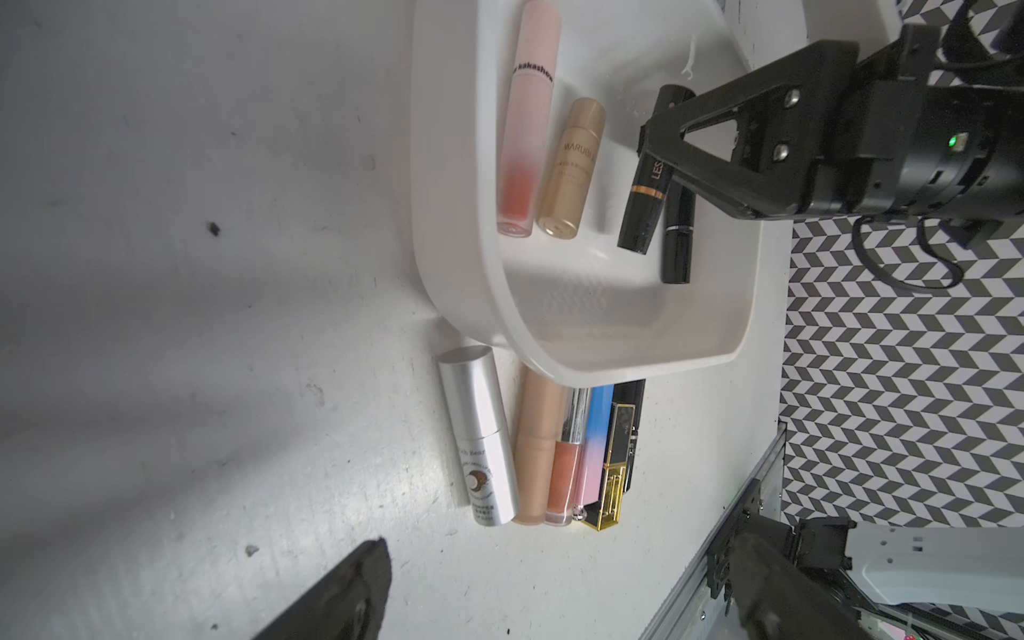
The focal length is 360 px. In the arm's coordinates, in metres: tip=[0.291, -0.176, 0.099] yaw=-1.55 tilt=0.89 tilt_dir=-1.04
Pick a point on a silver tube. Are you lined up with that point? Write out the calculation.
Silver tube: at (482, 438)
Spot straight below the gripper: (401, 460)
Offset right in the image ≈ 0.026 m
Offset up in the image ≈ 0.007 m
Image right, in the arm's axes = (cos(yaw), sin(yaw)) = (cos(-1.55), sin(-1.55)) = (0.021, -1.000)
Image up, in the arm's axes = (-sin(yaw), cos(yaw)) = (1.000, 0.021)
Move = offset right × image right + offset up × image up = 0.026 × (0.021, -1.000) + 0.007 × (1.000, 0.021) = (0.008, -0.026) m
New position = tip + move = (0.291, -0.176) + (0.008, -0.026) = (0.299, -0.202) m
Length of the move = √(0.008² + (-0.026)²) = 0.027 m
Lined up (within 0.02 m)? 0.027 ≥ 0.02, so no
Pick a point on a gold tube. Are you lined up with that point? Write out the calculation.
Gold tube: at (570, 167)
Spot straight below the gripper: (401, 460)
Offset right in the image ≈ 0.086 m
Offset up in the image ≈ 0.129 m
Image right, in the arm's axes = (cos(yaw), sin(yaw)) = (cos(-1.55), sin(-1.55)) = (0.021, -1.000)
Image up, in the arm's axes = (-sin(yaw), cos(yaw)) = (1.000, 0.021)
Move = offset right × image right + offset up × image up = 0.086 × (0.021, -1.000) + 0.129 × (1.000, 0.021) = (0.131, -0.083) m
New position = tip + move = (0.291, -0.176) + (0.131, -0.083) = (0.422, -0.259) m
Length of the move = √(0.131² + (-0.083)²) = 0.155 m
Lined up (within 0.02 m)? 0.155 ≥ 0.02, so no
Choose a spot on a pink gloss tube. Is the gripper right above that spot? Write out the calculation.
Pink gloss tube: at (526, 128)
Spot straight below the gripper: (401, 460)
Offset right in the image ≈ 0.057 m
Offset up in the image ≈ 0.139 m
Image right, in the arm's axes = (cos(yaw), sin(yaw)) = (cos(-1.55), sin(-1.55)) = (0.021, -1.000)
Image up, in the arm's axes = (-sin(yaw), cos(yaw)) = (1.000, 0.021)
Move = offset right × image right + offset up × image up = 0.057 × (0.021, -1.000) + 0.139 × (1.000, 0.021) = (0.140, -0.054) m
New position = tip + move = (0.291, -0.176) + (0.140, -0.054) = (0.431, -0.230) m
Length of the move = √(0.140² + (-0.054)²) = 0.150 m
Lined up (within 0.02 m)? 0.150 ≥ 0.02, so no
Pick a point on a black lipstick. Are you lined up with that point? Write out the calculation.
Black lipstick: at (643, 211)
Spot straight below the gripper: (401, 460)
Offset right in the image ≈ 0.119 m
Offset up in the image ≈ 0.110 m
Image right, in the arm's axes = (cos(yaw), sin(yaw)) = (cos(-1.55), sin(-1.55)) = (0.021, -1.000)
Image up, in the arm's axes = (-sin(yaw), cos(yaw)) = (1.000, 0.021)
Move = offset right × image right + offset up × image up = 0.119 × (0.021, -1.000) + 0.110 × (1.000, 0.021) = (0.112, -0.117) m
New position = tip + move = (0.291, -0.176) + (0.112, -0.117) = (0.403, -0.293) m
Length of the move = √(0.112² + (-0.117)²) = 0.162 m
Lined up (within 0.02 m)? 0.162 ≥ 0.02, so no
